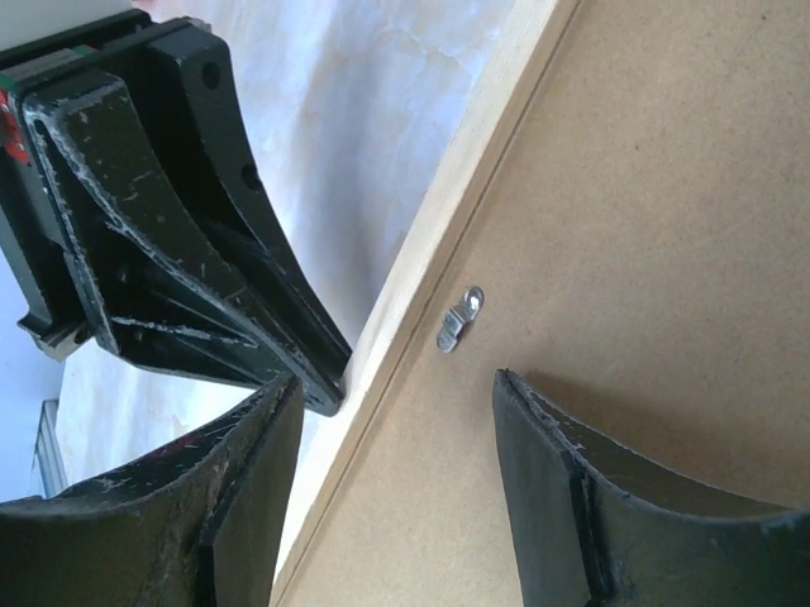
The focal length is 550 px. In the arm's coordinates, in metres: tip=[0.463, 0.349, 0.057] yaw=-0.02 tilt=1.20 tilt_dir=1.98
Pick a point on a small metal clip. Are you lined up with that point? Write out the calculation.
Small metal clip: at (460, 318)
Spot straight below the gripper: (466, 383)
Offset right in the image ≈ 0.001 m
Offset up in the image ≈ 0.020 m
Image right, in the arm's axes = (cos(yaw), sin(yaw)) = (cos(-0.02), sin(-0.02)) = (1.000, -0.020)
Image up, in the arm's axes = (-sin(yaw), cos(yaw)) = (0.020, 1.000)
Move = offset right × image right + offset up × image up = 0.001 × (1.000, -0.020) + 0.020 × (0.020, 1.000) = (0.001, 0.020) m
Goal = tip + move = (0.463, 0.349) + (0.001, 0.020) = (0.464, 0.369) m
Distance to move = √(0.001² + 0.020²) = 0.02002 m
Lined up (within 0.02 m)? 0.02002 ≥ 0.02, so no
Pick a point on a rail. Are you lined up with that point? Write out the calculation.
Rail: at (446, 215)
Spot straight below the gripper: (466, 383)
Offset right in the image ≈ 0.004 m
Offset up in the image ≈ 0.049 m
Image right, in the arm's axes = (cos(yaw), sin(yaw)) = (cos(-0.02), sin(-0.02)) = (1.000, -0.020)
Image up, in the arm's axes = (-sin(yaw), cos(yaw)) = (0.020, 1.000)
Move = offset right × image right + offset up × image up = 0.004 × (1.000, -0.020) + 0.049 × (0.020, 1.000) = (0.005, 0.049) m
Goal = tip + move = (0.463, 0.349) + (0.005, 0.049) = (0.468, 0.398) m
Distance to move = √(0.005² + 0.049²) = 0.049 m
Lined up (within 0.02 m)? 0.049 ≥ 0.02, so no
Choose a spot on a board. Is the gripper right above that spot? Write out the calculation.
Board: at (737, 253)
Spot straight below the gripper: (466, 383)
Offset right in the image ≈ 0.078 m
Offset up in the image ≈ 0.027 m
Image right, in the arm's axes = (cos(yaw), sin(yaw)) = (cos(-0.02), sin(-0.02)) = (1.000, -0.020)
Image up, in the arm's axes = (-sin(yaw), cos(yaw)) = (0.020, 1.000)
Move = offset right × image right + offset up × image up = 0.078 × (1.000, -0.020) + 0.027 × (0.020, 1.000) = (0.079, 0.025) m
Goal = tip + move = (0.463, 0.349) + (0.079, 0.025) = (0.542, 0.374) m
Distance to move = √(0.079² + 0.025²) = 0.083 m
Lined up (within 0.02 m)? 0.083 ≥ 0.02, so no
